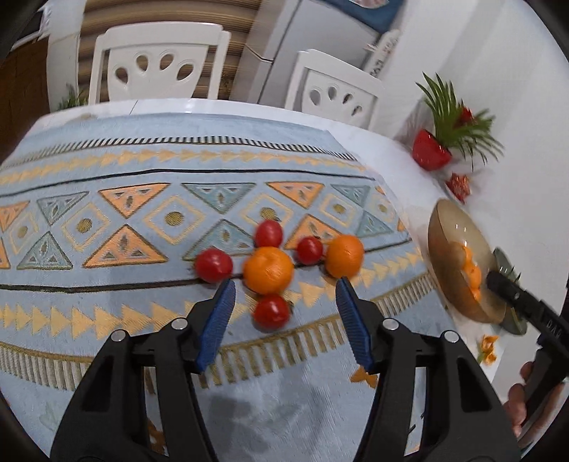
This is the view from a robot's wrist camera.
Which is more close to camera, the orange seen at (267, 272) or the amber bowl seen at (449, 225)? the orange
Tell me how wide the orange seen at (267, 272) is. 41mm
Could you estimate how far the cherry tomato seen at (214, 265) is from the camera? 163mm
